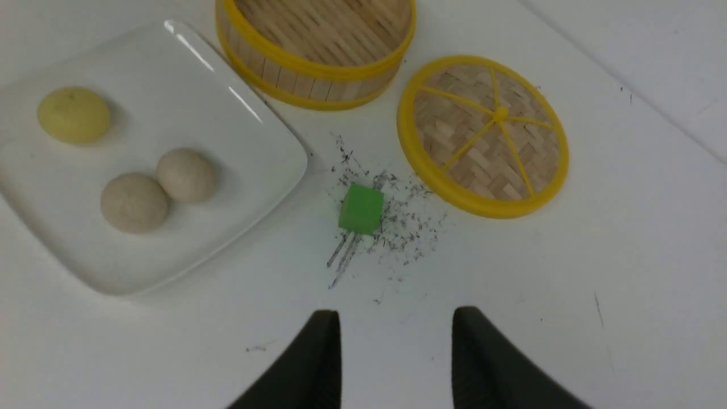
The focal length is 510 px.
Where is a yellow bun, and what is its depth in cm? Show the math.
Position in the image: (74, 114)
Opposite edges: (74, 87), (74, 143)
Apparent span = 143 − 87 = 56 px
Actual span ≈ 5.1 cm
Depth = focal length × actual span / apparent span = 510 × 5.1 / 56 = 46.4 cm
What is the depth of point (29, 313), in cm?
41.4
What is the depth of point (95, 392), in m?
0.403
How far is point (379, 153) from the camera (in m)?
0.588
